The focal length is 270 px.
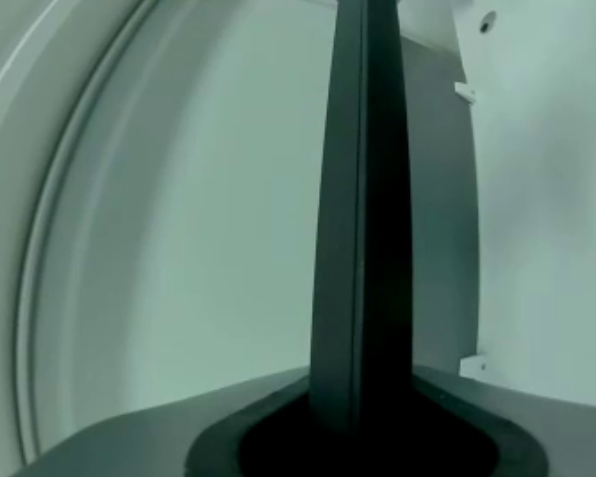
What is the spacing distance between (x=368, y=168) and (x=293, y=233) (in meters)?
0.558

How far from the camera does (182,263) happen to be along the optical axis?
0.614 m

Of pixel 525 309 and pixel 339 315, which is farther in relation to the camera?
pixel 525 309

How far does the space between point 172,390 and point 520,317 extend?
0.713 m

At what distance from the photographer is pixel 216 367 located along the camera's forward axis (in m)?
0.583

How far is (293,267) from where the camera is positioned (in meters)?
0.631

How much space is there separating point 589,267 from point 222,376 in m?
0.708

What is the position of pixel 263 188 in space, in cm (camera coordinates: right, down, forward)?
(-8.5, -12.0, 65.5)

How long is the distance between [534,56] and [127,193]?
92.3 centimetres

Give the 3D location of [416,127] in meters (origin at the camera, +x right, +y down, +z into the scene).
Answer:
(0.230, -0.225, 0.479)

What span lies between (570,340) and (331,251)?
391 millimetres

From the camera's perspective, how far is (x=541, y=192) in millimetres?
312

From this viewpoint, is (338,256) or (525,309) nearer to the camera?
(338,256)

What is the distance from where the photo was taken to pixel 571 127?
259 millimetres

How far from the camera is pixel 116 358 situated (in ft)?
1.848

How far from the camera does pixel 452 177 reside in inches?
18.23

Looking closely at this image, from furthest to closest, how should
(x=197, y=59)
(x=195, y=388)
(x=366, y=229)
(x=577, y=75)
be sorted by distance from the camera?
(x=197, y=59) > (x=195, y=388) > (x=577, y=75) > (x=366, y=229)

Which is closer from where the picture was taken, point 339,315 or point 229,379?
point 339,315

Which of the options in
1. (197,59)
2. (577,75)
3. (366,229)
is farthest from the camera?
(197,59)

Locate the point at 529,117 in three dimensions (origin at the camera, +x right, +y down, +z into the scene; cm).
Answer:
(39.7, -22.1, 34.2)

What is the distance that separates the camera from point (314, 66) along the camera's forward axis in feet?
2.401

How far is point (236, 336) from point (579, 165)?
28.28 inches

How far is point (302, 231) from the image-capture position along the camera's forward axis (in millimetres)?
644
